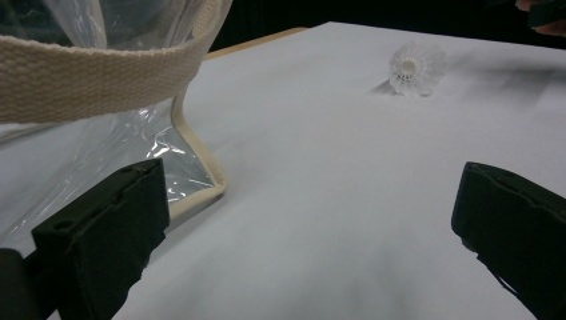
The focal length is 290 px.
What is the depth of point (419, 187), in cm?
21.9
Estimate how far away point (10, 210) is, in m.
0.210
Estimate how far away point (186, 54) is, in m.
0.096
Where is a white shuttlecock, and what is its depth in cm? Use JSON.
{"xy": [417, 63], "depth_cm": 34.1}
